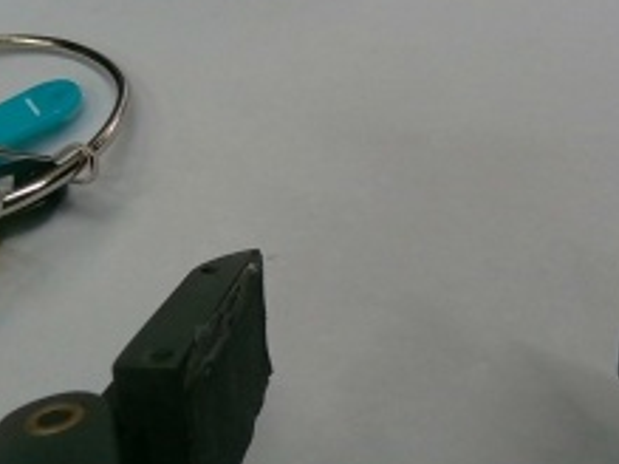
Which lies at the greater depth: point (278,134) or point (487,372)?
=> Point (278,134)
Which lies at the greater depth: point (326,142) or point (515,275)?
=> Point (326,142)
Checking: how far is point (326,142) from point (278,134)?
=> 13 mm
Check whether the distance from the camera to point (549,125) exceeds 400 mm.
=> No
Checking: how far is point (52,292) from my camera right now?
=> 149 mm
Guess how far point (49,346) is from the lens.
=> 141 mm
how far is point (515,275) from point (49,346) in real life
=> 103 mm
